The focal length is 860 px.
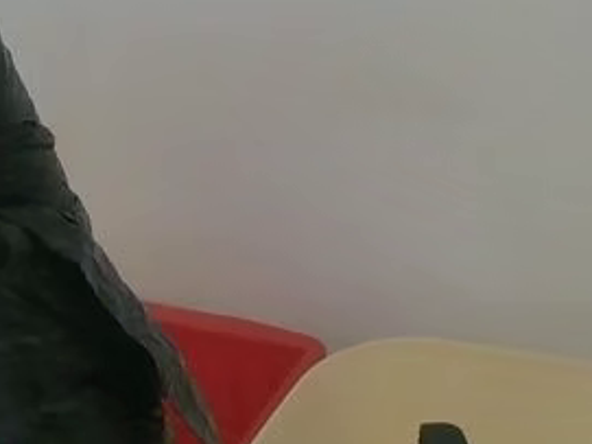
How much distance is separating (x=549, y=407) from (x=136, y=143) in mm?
257

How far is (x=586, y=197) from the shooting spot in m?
0.38

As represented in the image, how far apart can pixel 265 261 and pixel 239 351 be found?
8.3cm

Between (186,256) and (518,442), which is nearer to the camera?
(518,442)

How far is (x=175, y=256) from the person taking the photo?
504 millimetres

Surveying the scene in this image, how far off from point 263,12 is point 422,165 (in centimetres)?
10.2

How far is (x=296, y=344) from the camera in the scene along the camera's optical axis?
0.39m

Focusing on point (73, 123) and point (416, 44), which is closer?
point (416, 44)

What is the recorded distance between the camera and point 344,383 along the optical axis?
14.76 inches

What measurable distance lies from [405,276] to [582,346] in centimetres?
8.8

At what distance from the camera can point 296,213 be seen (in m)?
0.45

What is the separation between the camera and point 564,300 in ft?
1.34

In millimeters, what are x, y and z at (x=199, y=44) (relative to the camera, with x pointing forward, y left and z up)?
(429, 48, 88)

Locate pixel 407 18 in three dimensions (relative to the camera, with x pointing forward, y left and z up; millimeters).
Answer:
(377, -46, 86)

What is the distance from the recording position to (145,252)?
51.3 cm

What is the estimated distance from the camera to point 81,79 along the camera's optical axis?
0.47 meters

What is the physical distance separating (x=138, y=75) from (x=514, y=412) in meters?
0.25

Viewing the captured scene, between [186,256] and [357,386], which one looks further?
[186,256]

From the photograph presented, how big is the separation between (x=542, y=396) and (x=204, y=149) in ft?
0.70

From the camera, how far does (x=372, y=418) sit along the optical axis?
382 millimetres

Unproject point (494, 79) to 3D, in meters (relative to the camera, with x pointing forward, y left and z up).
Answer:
(0.373, -0.081, 0.059)
